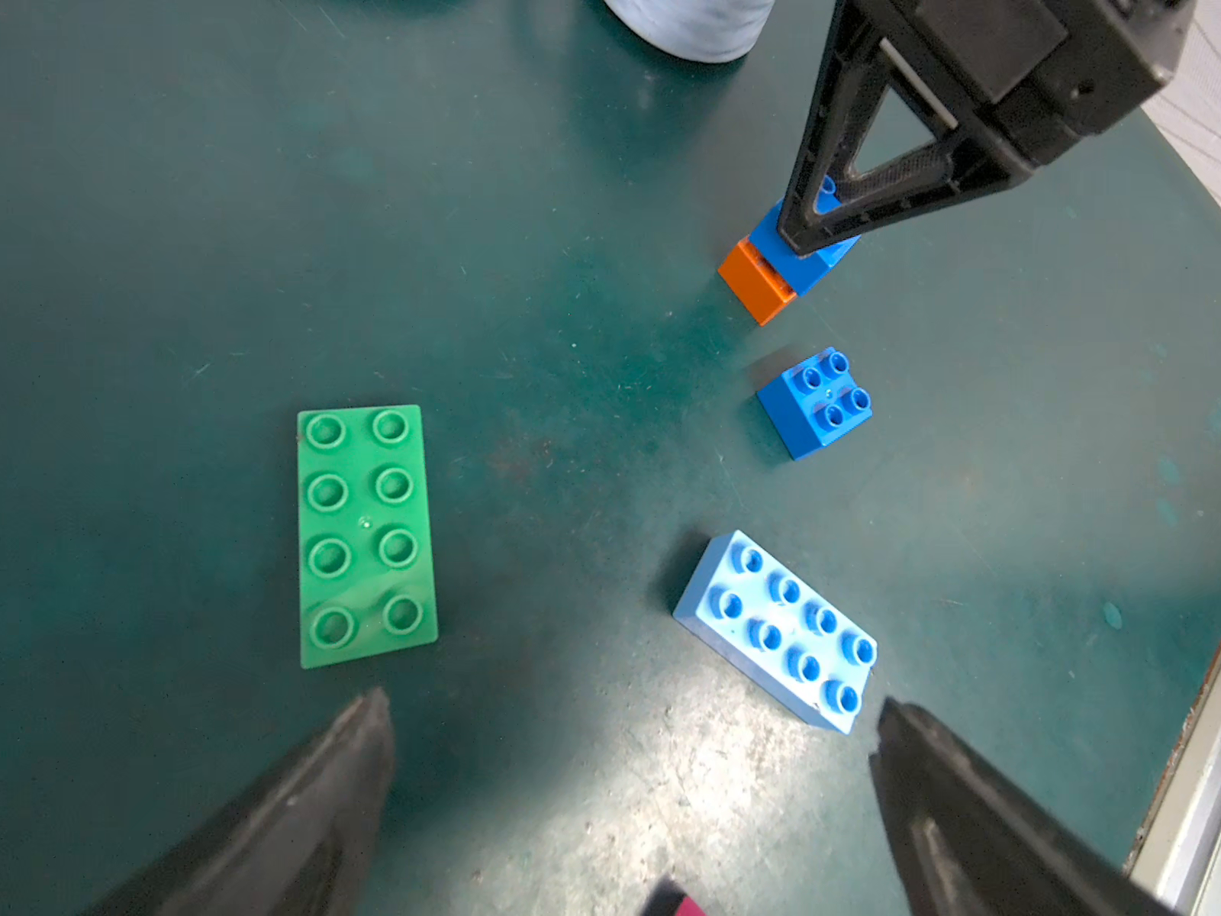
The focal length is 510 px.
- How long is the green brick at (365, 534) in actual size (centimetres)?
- 6.3 cm.
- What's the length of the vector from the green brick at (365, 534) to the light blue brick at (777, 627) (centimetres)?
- 12.5 cm.
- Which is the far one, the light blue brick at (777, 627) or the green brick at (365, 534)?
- The light blue brick.
